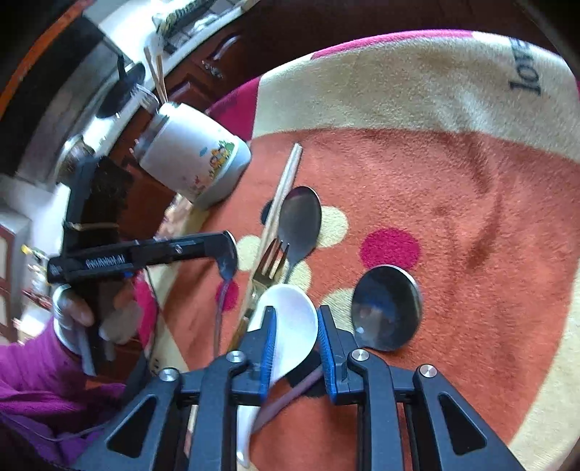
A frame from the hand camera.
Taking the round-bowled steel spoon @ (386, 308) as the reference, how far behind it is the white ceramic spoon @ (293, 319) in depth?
0.026 m
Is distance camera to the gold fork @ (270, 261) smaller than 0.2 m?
yes
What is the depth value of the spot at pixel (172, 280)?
0.271 m
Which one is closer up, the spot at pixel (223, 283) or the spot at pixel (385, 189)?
the spot at pixel (385, 189)
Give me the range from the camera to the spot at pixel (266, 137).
0.232 m
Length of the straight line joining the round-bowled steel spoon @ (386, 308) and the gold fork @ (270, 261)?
0.094 m
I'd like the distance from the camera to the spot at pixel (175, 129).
0.181 m
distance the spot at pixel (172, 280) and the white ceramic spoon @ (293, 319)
0.222 m
